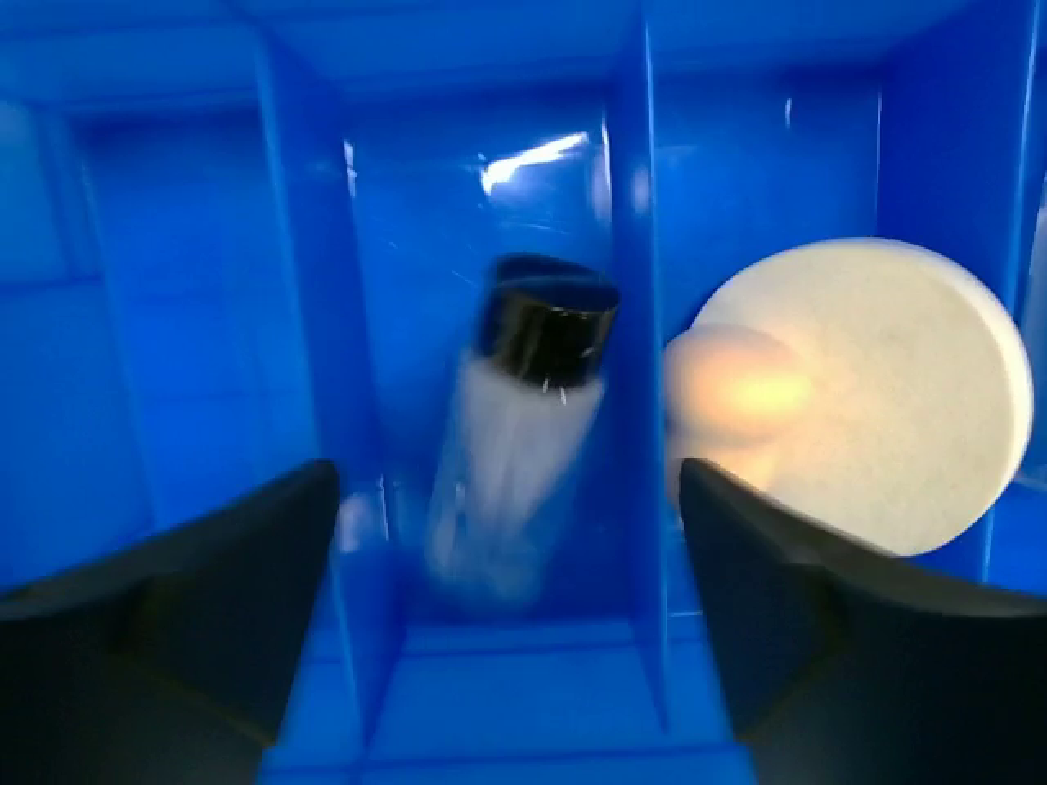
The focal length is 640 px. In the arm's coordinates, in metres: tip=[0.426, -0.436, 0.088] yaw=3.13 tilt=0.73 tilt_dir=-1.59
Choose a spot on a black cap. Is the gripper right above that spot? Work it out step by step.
Black cap: pixel (550, 309)
Going straight down, the gripper lands at: (509, 422)
Error right in the picture ≈ 0.012 m
Error up in the picture ≈ 0.037 m
Picture right, in the arm's axes = (cos(yaw), sin(yaw)) = (cos(3.13), sin(3.13)) = (-1.000, 0.012)
Picture up, in the arm's axes = (-sin(yaw), cos(yaw)) = (-0.012, -1.000)
Move = error right · picture right + error up · picture up = 0.012 · (-1.000, 0.012) + 0.037 · (-0.012, -1.000) = (-0.012, -0.037) m
New position = tip + move = (0.426, -0.436) + (-0.012, -0.037) = (0.414, -0.473) m
Length of the move = √((-0.012)² + (-0.037)²) = 0.039 m
Lined up (within 0.02 m)? 0.039 ≥ 0.02, so no
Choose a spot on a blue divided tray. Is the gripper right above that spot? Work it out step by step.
Blue divided tray: pixel (187, 327)
Going straight down, the gripper lands at: (509, 422)
Error right in the picture ≈ -0.102 m
Error up in the picture ≈ 0.031 m
Picture right, in the arm's axes = (cos(yaw), sin(yaw)) = (cos(3.13), sin(3.13)) = (-1.000, 0.012)
Picture up, in the arm's axes = (-sin(yaw), cos(yaw)) = (-0.012, -1.000)
Move = error right · picture right + error up · picture up = -0.102 · (-1.000, 0.012) + 0.031 · (-0.012, -1.000) = (0.102, -0.032) m
New position = tip + move = (0.426, -0.436) + (0.102, -0.032) = (0.528, -0.468) m
Length of the move = √(0.102² + (-0.032)²) = 0.107 m
Lined up (within 0.02 m)? 0.107 ≥ 0.02, so no
